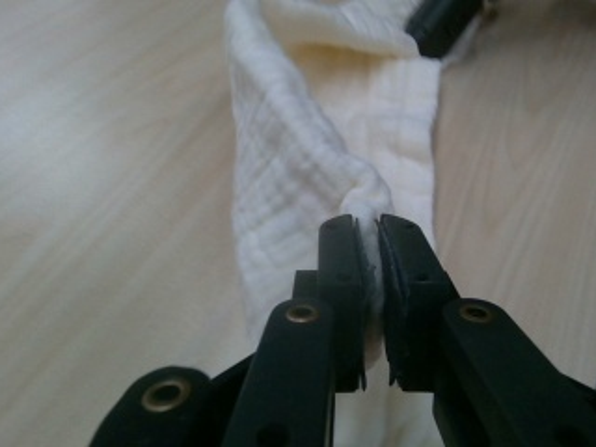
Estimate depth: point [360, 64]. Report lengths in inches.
8.9 in.
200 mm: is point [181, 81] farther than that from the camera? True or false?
True.
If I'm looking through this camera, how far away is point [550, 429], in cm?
4.5 cm.
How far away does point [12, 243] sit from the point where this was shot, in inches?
7.0 in.
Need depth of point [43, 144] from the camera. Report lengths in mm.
211 mm.
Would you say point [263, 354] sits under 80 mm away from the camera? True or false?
True.
